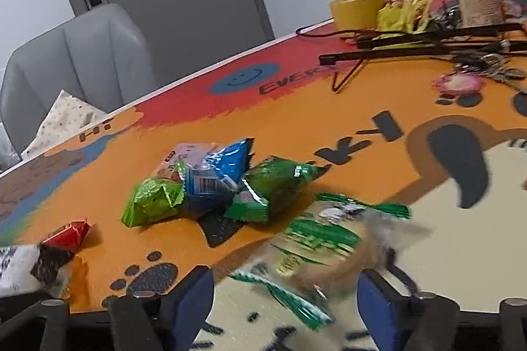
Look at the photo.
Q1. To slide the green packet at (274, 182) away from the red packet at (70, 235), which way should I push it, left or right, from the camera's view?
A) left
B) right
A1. B

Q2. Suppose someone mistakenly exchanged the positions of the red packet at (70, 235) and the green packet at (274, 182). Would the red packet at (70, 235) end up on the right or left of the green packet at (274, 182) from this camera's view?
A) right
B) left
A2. A

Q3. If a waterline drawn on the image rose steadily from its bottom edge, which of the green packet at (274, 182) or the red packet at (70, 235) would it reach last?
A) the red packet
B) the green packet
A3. B

